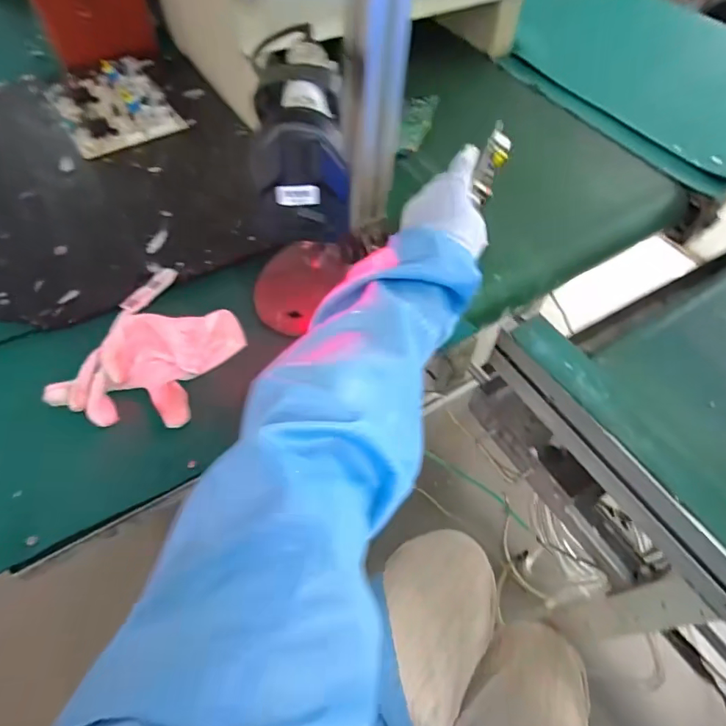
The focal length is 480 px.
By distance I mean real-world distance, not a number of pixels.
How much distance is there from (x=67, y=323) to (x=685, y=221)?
2.522ft

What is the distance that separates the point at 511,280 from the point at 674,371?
18.7 cm

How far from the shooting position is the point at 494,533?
3.636ft

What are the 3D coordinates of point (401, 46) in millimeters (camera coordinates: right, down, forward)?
(32, -261, 394)

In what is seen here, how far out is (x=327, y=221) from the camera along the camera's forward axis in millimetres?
337

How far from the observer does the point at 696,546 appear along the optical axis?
1.210 ft

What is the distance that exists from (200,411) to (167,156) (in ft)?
1.264

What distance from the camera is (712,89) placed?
82.8 centimetres

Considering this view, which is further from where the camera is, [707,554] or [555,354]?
[555,354]

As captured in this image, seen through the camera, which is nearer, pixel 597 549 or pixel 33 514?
pixel 33 514

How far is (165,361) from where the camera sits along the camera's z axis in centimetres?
43.1

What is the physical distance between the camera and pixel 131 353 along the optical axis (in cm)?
42.7

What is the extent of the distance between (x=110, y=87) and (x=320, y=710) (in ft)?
2.794

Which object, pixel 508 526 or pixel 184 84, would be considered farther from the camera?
pixel 508 526

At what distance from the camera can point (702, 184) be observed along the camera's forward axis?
2.031 feet

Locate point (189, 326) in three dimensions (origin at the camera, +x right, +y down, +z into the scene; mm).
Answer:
(-165, -35, 453)

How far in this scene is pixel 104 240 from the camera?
21.04 inches

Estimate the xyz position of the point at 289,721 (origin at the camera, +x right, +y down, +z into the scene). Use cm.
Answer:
(-2.6, 12.9, 17.1)

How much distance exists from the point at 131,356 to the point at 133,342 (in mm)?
15

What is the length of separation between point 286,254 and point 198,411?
0.196 m

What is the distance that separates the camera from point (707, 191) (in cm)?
61.6

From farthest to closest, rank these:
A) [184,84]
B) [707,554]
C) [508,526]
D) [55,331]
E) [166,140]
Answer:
[508,526] → [184,84] → [166,140] → [55,331] → [707,554]

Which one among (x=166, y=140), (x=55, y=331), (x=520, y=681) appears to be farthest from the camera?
(x=166, y=140)
